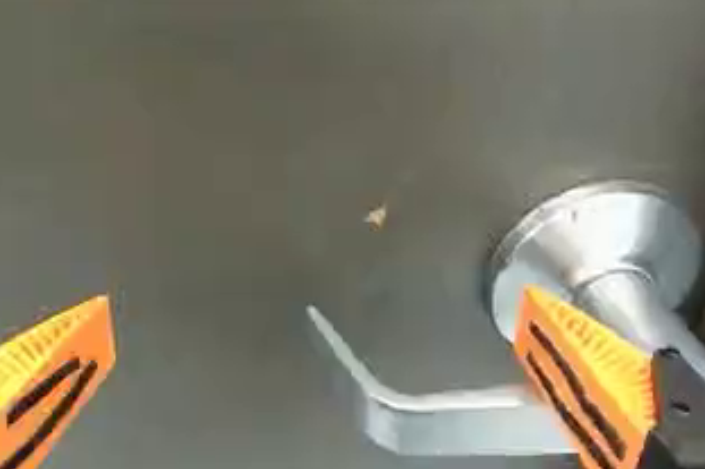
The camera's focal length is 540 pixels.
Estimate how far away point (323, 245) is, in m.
0.21
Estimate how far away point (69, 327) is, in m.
0.16
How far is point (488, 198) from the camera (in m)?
0.21
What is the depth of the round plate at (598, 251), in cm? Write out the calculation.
Physical size ≈ 8.2 cm
Edge pixels: (490, 272), (697, 233)
Apparent size = √((697 - 490)² + (272 - 233)²) = 211 px
Depth = focal length × physical size / apparent size = 540 × 8.2 / 211 = 21.0 cm
